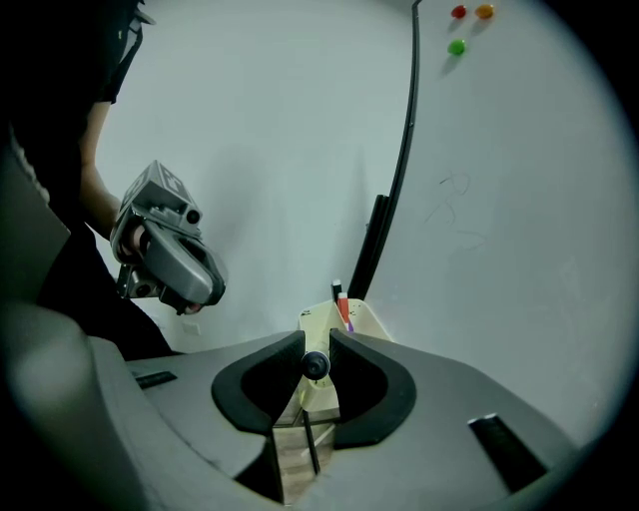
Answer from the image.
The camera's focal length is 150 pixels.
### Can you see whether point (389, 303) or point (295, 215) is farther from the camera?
point (295, 215)

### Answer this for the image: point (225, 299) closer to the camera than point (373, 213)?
no

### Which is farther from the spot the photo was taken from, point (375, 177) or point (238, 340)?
point (238, 340)

